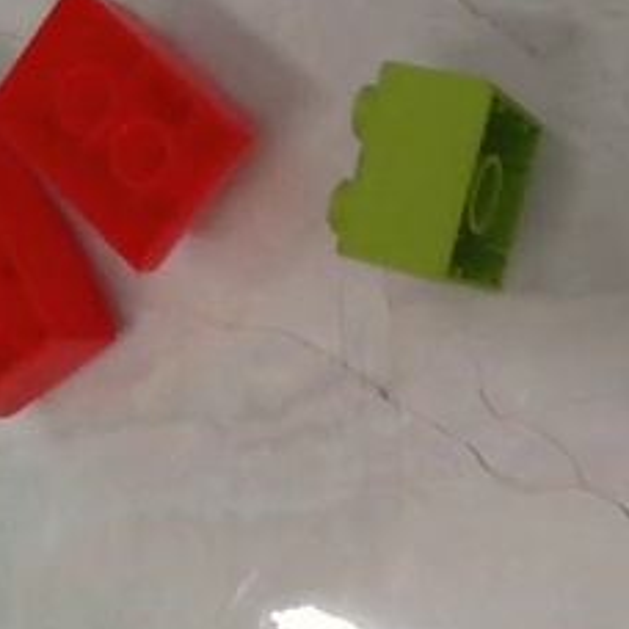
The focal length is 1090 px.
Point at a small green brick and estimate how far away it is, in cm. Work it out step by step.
Location: (440, 172)
Endpoints: (409, 275), (461, 74)
Span in the image = sqrt((461 - 409)**2 + (275 - 74)**2) = 208 px
Physical span ~ 3.2 cm
Distance = focal length * physical span / span in the image = 1090 * 3.2 / 208 = 16.8 cm
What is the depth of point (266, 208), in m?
0.211
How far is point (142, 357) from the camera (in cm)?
21.9
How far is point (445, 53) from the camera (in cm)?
19.9
